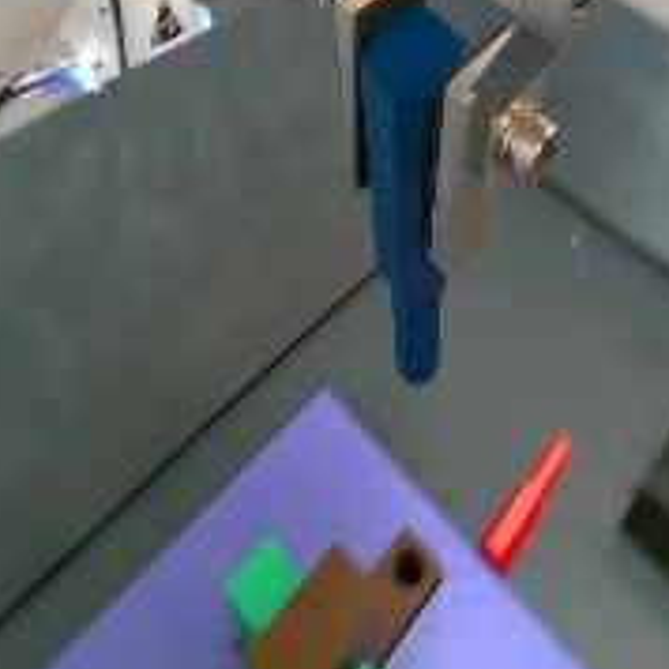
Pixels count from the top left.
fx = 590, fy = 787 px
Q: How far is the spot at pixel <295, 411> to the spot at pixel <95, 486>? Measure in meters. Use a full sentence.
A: The actual distance between the spot at pixel <295, 411> and the spot at pixel <95, 486> is close to 0.153 meters.
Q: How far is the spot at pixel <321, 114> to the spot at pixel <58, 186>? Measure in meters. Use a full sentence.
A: The actual distance between the spot at pixel <321, 114> and the spot at pixel <58, 186> is close to 0.225 meters.
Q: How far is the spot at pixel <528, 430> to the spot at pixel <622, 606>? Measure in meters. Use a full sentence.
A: The actual distance between the spot at pixel <528, 430> and the spot at pixel <622, 606> is close to 0.122 meters.
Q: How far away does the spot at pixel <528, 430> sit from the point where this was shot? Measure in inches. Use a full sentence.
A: Looking through the camera, the spot at pixel <528, 430> is about 18.9 inches away.
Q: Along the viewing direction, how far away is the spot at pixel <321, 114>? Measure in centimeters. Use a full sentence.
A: The spot at pixel <321, 114> is at a depth of 53.6 centimeters.
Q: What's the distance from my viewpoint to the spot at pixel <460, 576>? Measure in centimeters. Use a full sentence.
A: In camera coordinates, the spot at pixel <460, 576> has a depth of 36.1 centimeters.
